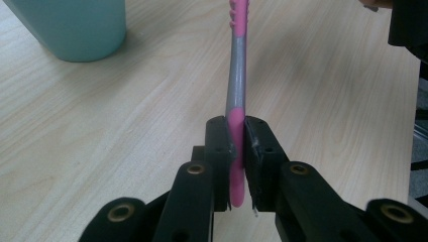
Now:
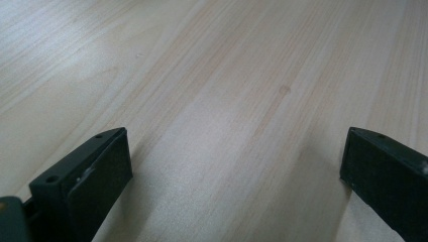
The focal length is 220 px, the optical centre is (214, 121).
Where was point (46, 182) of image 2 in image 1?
on the gripper
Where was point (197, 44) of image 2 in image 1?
[131, 154]
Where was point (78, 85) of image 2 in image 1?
[11, 197]
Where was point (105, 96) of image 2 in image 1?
[39, 210]
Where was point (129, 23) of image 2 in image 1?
[70, 126]
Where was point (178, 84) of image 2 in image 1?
[109, 197]
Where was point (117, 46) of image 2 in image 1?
[56, 153]
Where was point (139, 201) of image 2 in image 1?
out of view
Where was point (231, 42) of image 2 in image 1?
[161, 153]
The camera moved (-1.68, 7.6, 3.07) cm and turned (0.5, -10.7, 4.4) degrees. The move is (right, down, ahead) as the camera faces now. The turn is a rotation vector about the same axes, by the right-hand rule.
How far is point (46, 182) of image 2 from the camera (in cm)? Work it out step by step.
Match in image 1: it moves with the camera, so can't triangulate
Estimated depth ≈ 5.3 cm
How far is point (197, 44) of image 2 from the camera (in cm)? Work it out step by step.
Match in image 1: (131, 154)
Lens distortion: small
With the camera's turn undone = (131, 154) rotated by (-0.5, 10.7, -4.4) degrees = (178, 159)
Parallax in y = 159 − 44 = 115 px
Pixels from centre = 159 − 121 = 38 px
Depth = (focal length × move down − pixels from centre × move ahead) / parallax = (220 × 7.6 − 38 × 3.07) / 115 = (1672 − 116.66) / 115 = 1555.34 / 115 = 13.5 cm
